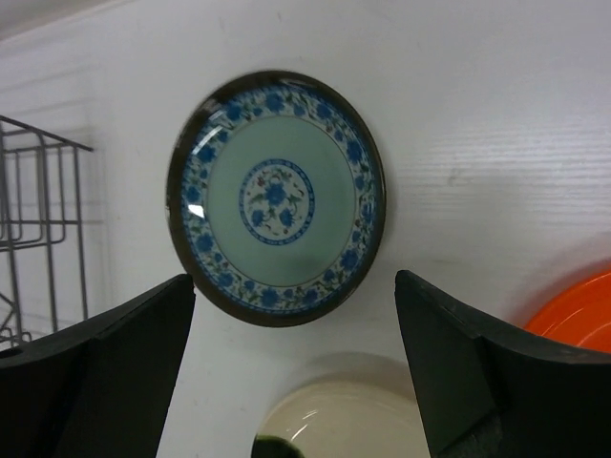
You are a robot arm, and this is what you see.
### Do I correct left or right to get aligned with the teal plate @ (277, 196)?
left

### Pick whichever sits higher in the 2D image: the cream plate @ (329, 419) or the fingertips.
the fingertips

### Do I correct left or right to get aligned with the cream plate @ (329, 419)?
right

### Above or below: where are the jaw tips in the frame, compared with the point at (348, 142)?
below

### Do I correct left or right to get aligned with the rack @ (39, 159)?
left

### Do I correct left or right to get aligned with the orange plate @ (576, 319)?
right

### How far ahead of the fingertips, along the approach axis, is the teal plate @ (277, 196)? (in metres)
approximately 0.083 metres

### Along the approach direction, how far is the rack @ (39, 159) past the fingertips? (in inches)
approximately 7.1 inches

